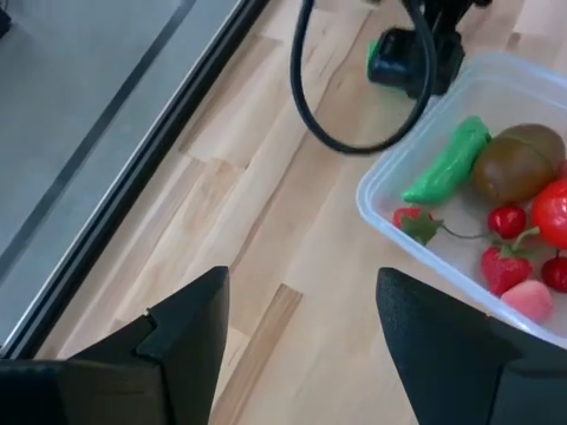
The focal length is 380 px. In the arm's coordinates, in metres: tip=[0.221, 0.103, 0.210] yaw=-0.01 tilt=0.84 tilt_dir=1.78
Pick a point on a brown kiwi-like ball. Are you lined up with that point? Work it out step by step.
Brown kiwi-like ball: at (521, 159)
Going straight down, the gripper lands at: (348, 363)
Gap right in the image ~ 0.139 m
Gap up in the image ~ 0.129 m
Image right, in the arm's axes = (cos(yaw), sin(yaw)) = (cos(-0.01), sin(-0.01)) = (1.000, -0.010)
Image up, in the arm's axes = (-sin(yaw), cos(yaw)) = (0.010, 1.000)
Move = gap right * image right + gap up * image up = 0.139 * (1.000, -0.010) + 0.129 * (0.010, 1.000) = (0.140, 0.128) m
New position = tip + move = (0.221, 0.103) + (0.140, 0.128) = (0.361, 0.231) m
Length of the move = sqrt(0.140**2 + 0.128**2) = 0.190 m
Lined up (within 0.02 m)? 0.190 >= 0.02, so no
